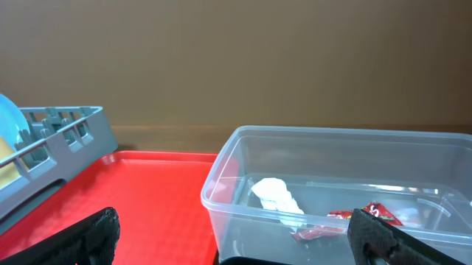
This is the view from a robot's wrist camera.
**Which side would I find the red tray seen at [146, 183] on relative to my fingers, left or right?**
left

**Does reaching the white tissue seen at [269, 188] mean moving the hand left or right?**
right

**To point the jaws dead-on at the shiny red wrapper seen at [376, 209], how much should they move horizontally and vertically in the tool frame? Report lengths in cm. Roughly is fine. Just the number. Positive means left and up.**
(-19, -15)

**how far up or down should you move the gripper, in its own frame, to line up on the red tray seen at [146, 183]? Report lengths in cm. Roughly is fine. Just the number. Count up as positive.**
-19

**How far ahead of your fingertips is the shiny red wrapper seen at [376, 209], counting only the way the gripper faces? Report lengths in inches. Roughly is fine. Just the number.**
7

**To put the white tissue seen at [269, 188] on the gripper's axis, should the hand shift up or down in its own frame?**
down

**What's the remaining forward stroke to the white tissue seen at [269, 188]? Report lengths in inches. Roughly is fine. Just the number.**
8

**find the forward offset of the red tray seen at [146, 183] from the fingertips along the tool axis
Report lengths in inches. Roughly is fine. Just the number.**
11

